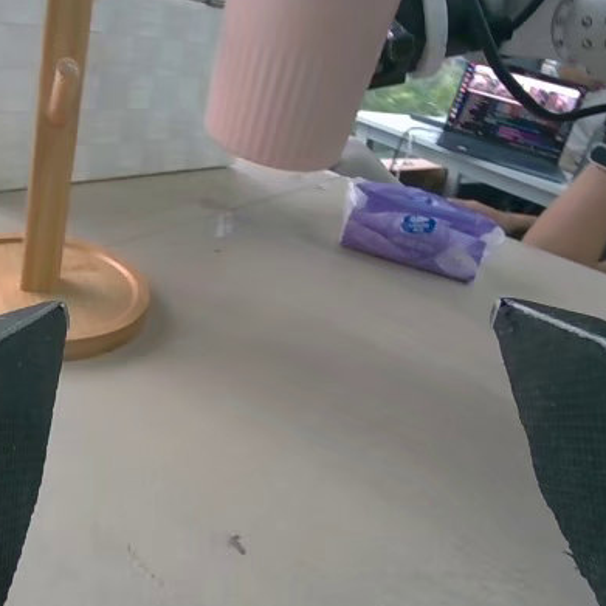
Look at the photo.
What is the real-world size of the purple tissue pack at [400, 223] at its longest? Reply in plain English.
Lengthwise, the purple tissue pack at [400, 223] comes in at around 120 millimeters.

